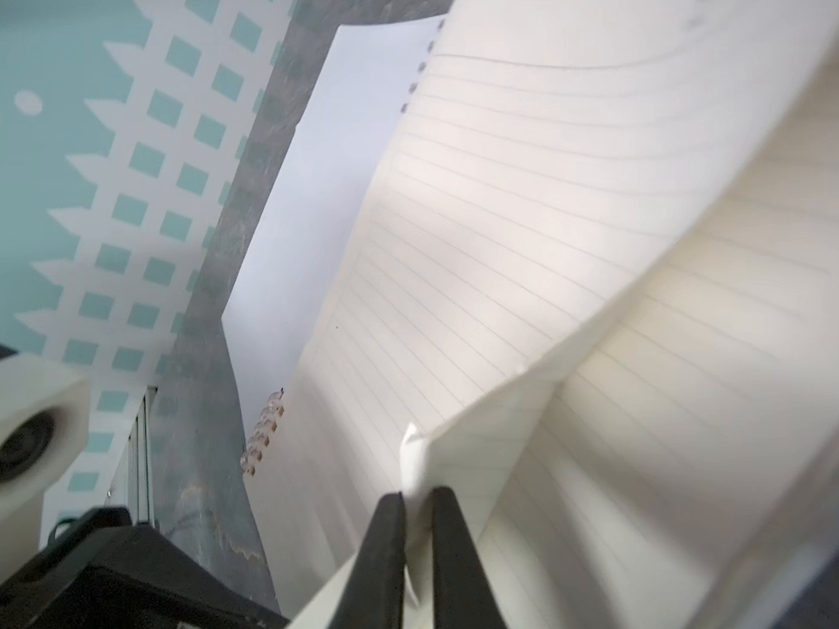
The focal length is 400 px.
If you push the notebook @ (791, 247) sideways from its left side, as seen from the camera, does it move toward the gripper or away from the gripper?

Away from the gripper

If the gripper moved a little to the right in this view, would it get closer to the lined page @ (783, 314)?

Yes

